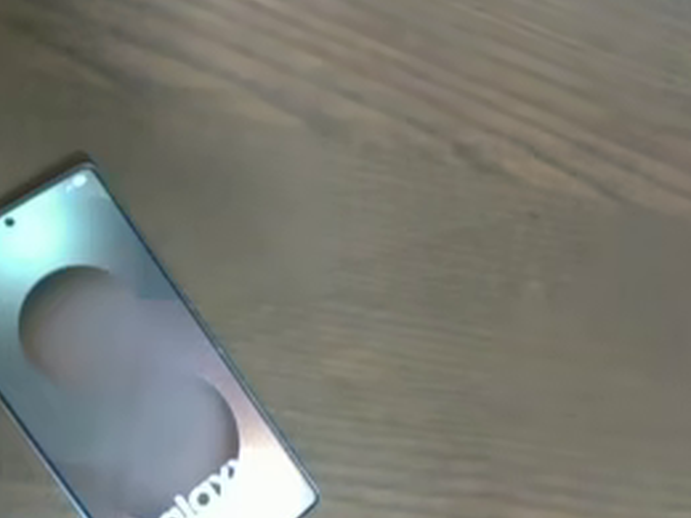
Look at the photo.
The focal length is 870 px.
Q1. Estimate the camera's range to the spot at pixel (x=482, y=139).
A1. I'd say 43.5 cm.

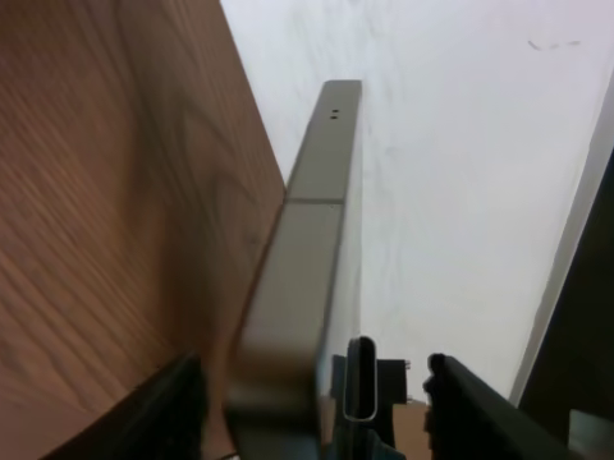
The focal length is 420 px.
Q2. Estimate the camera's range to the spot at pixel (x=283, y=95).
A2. I'd say 47.1 cm.

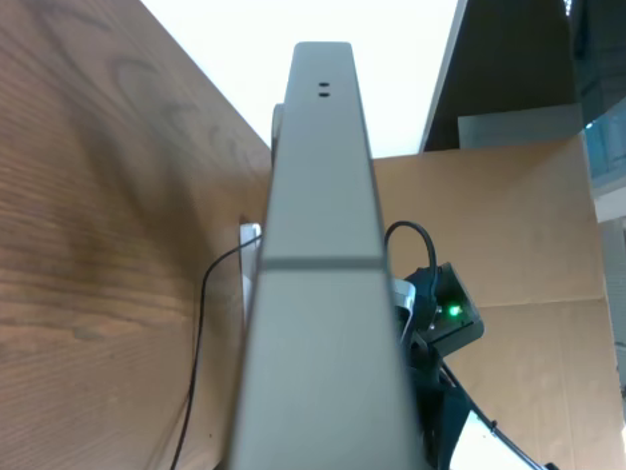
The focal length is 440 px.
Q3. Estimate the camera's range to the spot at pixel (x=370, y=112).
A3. I'd say 85.0 cm.

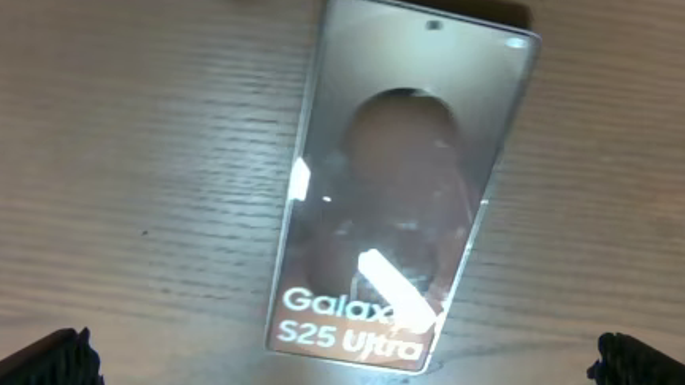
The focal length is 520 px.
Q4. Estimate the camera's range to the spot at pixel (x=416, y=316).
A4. I'd say 24.0 cm.

